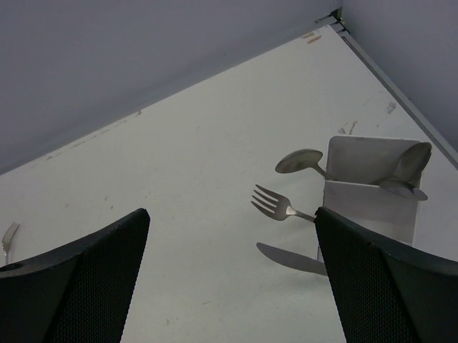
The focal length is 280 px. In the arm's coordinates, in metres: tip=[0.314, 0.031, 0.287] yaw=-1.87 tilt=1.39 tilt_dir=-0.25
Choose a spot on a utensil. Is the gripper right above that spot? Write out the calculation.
Utensil: at (277, 209)
Where the gripper would land: (292, 282)
Offset right in the picture ≈ 0.004 m
Offset up in the picture ≈ 0.056 m
Picture right, in the arm's axes = (cos(yaw), sin(yaw)) = (cos(-1.87), sin(-1.87)) = (-0.295, -0.956)
Picture up, in the arm's axes = (-sin(yaw), cos(yaw)) = (0.956, -0.295)
Move = offset right × picture right + offset up × picture up = 0.004 × (-0.295, -0.956) + 0.056 × (0.956, -0.295) = (0.052, -0.020) m
Goal = tip + move = (0.314, 0.031) + (0.052, -0.020) = (0.366, 0.011) m
Length of the move = √(0.052² + (-0.020)²) = 0.056 m
Lined up (within 0.02 m)? 0.056 ≥ 0.02, so no
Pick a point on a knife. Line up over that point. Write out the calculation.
Knife: at (291, 260)
Where the gripper would land: (292, 282)
Offset right in the picture ≈ 0.011 m
Offset up in the picture ≈ 0.009 m
Picture right, in the arm's axes = (cos(yaw), sin(yaw)) = (cos(-1.87), sin(-1.87)) = (-0.295, -0.956)
Picture up, in the arm's axes = (-sin(yaw), cos(yaw)) = (0.956, -0.295)
Move = offset right × picture right + offset up × picture up = 0.011 × (-0.295, -0.956) + 0.009 × (0.956, -0.295) = (0.005, -0.013) m
Goal = tip + move = (0.314, 0.031) + (0.005, -0.013) = (0.319, 0.018) m
Length of the move = √(0.005² + (-0.013)²) = 0.014 m
Lined up to begin with (within 0.02 m)? 0.014 < 0.02, so yes
